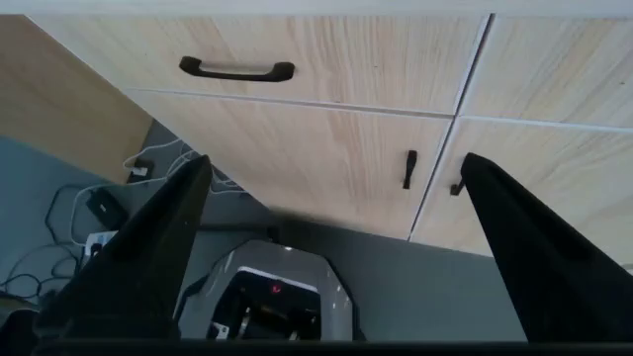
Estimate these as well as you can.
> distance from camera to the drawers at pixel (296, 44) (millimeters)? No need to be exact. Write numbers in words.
Two hundred eighty-three millimetres.
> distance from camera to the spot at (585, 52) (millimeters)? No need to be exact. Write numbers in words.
Two hundred thirty-seven millimetres.
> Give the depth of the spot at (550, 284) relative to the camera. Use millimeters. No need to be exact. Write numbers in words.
Seventy-five millimetres.
